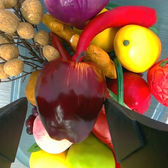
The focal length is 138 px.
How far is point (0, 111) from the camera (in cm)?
9.8
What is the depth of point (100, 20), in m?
0.160
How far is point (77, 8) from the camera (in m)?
0.140
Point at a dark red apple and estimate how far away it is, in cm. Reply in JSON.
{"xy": [69, 98], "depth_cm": 11.4}
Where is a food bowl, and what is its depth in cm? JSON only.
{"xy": [14, 91], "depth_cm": 22.2}
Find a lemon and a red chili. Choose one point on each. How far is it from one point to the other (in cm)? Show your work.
Lemon: pixel (135, 47), depth ~ 16.7 cm
Red chili: pixel (112, 21), depth ~ 16.8 cm
Gap across the image ~ 4.3 cm
Depth gap = 16.8 - 16.7 = 0.1 cm
Straight-line distance = sqrt(gap across the image**2 + depth gap**2) = sqrt(4.3**2 + 0.1**2) = 4.3 cm
